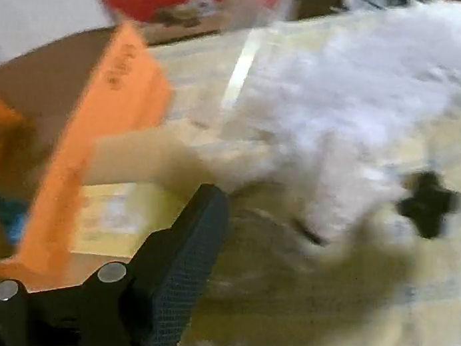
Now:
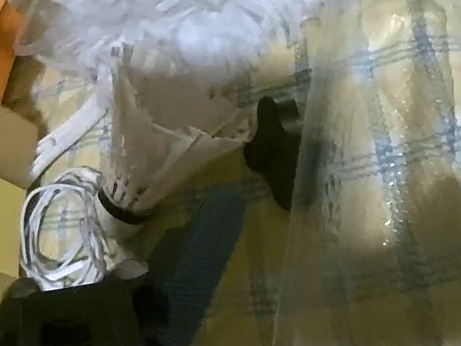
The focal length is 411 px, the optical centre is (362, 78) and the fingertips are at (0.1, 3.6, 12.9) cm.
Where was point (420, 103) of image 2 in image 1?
out of view
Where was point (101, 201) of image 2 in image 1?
[299, 230]
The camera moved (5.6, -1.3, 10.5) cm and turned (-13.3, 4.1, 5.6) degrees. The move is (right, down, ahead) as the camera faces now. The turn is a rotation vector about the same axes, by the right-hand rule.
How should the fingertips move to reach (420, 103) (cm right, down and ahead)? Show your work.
Match in image 1: out of view, so can't triangulate
Depth: about 16.7 cm
Right of the camera = (x - centre x) * depth / focal length = (420 - 362) * 16.7 / 411 = 2.4 cm
Down from the camera = (y - centre y) * depth / focal length = (103 - 78) * 16.7 / 411 = 1.0 cm
From the fingertips = (right, down, depth) - fingertips = (2.4, 1.0, 16.7) - (0.1, 3.6, 12.9) = (2.3, -2.6, 3.8) cm
Is that point where the fingertips would close? no
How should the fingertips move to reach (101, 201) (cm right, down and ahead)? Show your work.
Match in image 1: (299, 230)
Lens distortion: too large to triangulate
Depth: about 14.2 cm
Right of the camera: about -11.0 cm
Down from the camera: about 5.2 cm
From the fingertips = (right, down, depth) - fingertips = (-11.0, 5.2, 14.2) - (0.1, 3.6, 12.9) = (-11.1, 1.6, 1.3) cm
Is that point where the fingertips would close? no
